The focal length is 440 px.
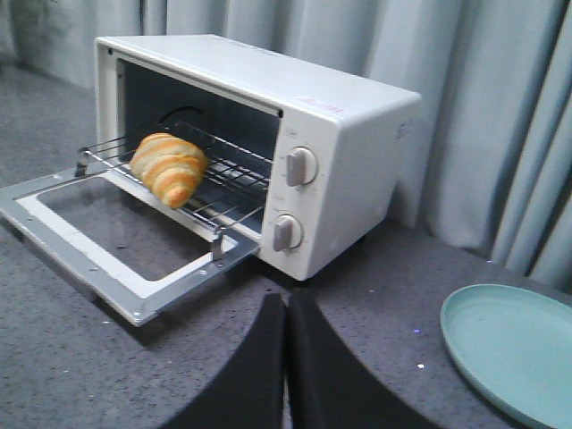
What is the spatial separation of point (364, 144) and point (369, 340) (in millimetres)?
199

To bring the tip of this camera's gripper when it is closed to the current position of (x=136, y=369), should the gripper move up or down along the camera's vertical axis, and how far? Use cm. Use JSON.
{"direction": "down", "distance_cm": 10.6}

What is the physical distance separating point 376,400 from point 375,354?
38.8 centimetres

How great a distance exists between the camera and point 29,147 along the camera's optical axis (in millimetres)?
717

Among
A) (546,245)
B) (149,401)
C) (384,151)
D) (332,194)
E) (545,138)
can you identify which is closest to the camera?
(149,401)

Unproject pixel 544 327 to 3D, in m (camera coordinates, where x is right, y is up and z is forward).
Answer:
(0.288, -0.138, 0.499)

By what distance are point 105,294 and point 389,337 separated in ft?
0.92

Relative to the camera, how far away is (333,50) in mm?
671

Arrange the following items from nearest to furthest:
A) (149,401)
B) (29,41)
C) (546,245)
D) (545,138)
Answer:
1. (149,401)
2. (545,138)
3. (546,245)
4. (29,41)

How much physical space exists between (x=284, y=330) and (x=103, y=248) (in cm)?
41.1

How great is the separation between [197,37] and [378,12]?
26.4 centimetres

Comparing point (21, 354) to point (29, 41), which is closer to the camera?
point (21, 354)

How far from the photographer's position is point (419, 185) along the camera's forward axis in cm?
66.6

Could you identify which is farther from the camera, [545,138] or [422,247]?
[422,247]

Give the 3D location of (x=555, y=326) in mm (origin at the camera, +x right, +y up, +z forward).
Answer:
(301, -137, 500)

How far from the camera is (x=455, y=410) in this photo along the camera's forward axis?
0.39 metres

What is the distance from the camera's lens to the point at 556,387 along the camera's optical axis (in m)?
0.42

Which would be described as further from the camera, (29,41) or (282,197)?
(29,41)

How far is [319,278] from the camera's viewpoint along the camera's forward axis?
20.63 inches

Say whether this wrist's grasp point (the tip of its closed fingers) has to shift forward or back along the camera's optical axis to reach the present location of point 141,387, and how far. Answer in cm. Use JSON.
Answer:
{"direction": "forward", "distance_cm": 24.0}

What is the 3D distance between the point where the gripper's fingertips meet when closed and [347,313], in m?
0.37

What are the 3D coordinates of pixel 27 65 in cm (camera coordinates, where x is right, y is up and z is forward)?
(-66.1, 35.1, 111.1)

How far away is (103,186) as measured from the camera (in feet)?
1.98

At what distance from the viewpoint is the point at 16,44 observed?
3.552ft

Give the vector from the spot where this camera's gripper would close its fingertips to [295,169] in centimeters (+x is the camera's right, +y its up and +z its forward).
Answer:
(0.5, 6.6, 29.4)

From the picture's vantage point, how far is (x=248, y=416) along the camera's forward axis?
6.3cm

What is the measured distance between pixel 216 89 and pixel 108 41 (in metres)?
0.17
